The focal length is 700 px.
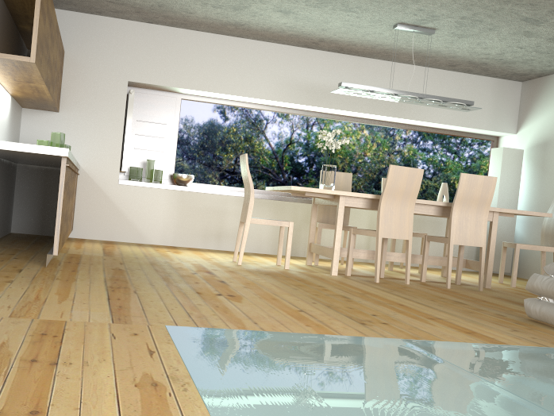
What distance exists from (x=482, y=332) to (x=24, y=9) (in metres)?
4.41

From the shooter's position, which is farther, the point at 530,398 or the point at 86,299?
the point at 86,299

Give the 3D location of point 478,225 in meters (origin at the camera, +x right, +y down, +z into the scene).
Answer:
(1.79, 0.16, 6.29)

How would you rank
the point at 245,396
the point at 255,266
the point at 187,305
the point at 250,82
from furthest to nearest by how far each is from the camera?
the point at 250,82
the point at 255,266
the point at 187,305
the point at 245,396

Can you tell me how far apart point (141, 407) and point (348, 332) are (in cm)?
167

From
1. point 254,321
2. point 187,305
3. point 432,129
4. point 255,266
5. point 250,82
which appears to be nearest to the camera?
point 254,321

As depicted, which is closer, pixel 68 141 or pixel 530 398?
pixel 530 398

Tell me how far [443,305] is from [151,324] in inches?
98.7

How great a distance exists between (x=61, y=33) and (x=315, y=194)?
341 cm

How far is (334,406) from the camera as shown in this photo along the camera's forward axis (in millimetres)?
2025

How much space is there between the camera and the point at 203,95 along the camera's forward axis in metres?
8.33

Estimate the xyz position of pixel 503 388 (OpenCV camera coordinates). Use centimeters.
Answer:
(80, 64, 248)

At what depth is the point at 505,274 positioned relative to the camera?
894 centimetres

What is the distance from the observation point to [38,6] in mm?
4636

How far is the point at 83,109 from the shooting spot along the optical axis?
25.2 feet

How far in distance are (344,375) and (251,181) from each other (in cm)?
410

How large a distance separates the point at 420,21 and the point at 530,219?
3116mm

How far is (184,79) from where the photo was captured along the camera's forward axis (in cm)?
796

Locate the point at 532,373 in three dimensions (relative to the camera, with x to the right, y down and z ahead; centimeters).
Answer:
(102, 66, 280)

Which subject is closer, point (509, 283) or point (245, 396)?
point (245, 396)

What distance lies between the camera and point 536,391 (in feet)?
8.15

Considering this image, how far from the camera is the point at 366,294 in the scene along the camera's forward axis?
506cm

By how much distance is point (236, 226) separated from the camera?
815 cm
